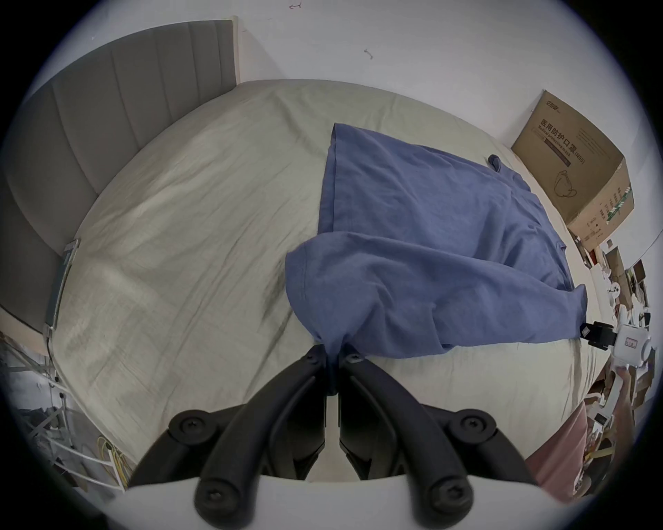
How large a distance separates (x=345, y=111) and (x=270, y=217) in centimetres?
38.5

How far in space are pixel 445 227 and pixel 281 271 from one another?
0.664ft

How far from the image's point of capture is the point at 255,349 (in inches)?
5.37

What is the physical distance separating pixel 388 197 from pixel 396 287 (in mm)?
119

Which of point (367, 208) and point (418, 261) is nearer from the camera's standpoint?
point (418, 261)

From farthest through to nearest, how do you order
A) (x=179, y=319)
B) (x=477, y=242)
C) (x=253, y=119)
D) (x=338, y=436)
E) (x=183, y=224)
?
(x=253, y=119) > (x=477, y=242) > (x=183, y=224) > (x=179, y=319) > (x=338, y=436)

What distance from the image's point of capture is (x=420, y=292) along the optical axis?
0.540ft

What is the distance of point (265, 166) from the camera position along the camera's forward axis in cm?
23.7

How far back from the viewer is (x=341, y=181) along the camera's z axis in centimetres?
23.2

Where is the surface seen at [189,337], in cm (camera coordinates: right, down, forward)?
(-12.0, 6.0, 13.0)

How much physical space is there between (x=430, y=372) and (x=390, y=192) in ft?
0.671

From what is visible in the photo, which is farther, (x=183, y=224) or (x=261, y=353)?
(x=183, y=224)

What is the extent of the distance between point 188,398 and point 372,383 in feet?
0.494

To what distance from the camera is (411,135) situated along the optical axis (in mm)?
356

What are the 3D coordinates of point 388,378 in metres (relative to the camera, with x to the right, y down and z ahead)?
(0.023, 0.047, 0.071)

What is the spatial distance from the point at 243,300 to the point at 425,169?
1.059 ft

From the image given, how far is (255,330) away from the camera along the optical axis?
143 mm

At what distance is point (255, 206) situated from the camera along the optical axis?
0.202 metres

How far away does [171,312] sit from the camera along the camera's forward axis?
13.7cm

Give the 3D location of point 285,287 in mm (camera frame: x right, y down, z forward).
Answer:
(-40, 18, 163)

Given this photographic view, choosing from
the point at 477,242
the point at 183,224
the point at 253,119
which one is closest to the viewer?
the point at 183,224

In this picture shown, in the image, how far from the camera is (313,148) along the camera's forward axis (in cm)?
27.0
